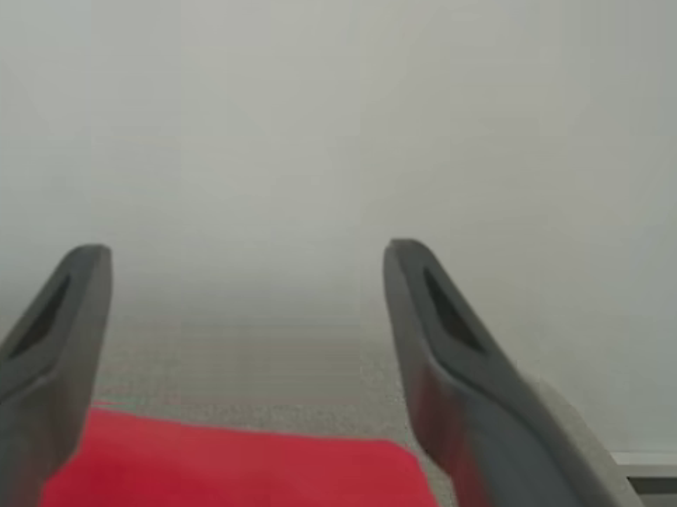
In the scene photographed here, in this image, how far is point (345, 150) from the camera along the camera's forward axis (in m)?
0.431

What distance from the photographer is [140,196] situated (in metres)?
0.418

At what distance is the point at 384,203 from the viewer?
466mm

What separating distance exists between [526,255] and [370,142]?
6.21 inches

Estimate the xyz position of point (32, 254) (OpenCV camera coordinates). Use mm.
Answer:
(-197, 1, 428)

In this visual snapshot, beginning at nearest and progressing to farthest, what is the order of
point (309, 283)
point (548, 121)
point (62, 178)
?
point (62, 178), point (548, 121), point (309, 283)

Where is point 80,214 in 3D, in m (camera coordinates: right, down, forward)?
(-0.161, -0.024, 0.416)

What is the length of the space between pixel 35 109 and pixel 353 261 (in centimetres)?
24.0

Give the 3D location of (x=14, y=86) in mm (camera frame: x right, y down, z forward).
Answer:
(-173, -89, 346)

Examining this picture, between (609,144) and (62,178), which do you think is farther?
(609,144)

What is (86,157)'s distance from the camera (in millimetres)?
389

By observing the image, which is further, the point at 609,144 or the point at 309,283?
the point at 309,283

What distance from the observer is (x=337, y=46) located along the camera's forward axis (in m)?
0.381

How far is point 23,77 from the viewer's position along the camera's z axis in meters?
0.344

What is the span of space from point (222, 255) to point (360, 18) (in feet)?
0.612

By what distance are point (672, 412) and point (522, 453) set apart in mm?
583

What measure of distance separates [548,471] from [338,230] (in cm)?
40.5

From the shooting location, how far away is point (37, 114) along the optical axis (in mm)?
361

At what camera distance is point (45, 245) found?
0.426 m

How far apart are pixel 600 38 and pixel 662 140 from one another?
94 millimetres

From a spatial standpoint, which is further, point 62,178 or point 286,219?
point 286,219

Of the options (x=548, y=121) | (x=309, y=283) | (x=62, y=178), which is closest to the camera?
(x=62, y=178)

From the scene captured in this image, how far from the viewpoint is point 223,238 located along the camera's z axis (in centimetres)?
45.9
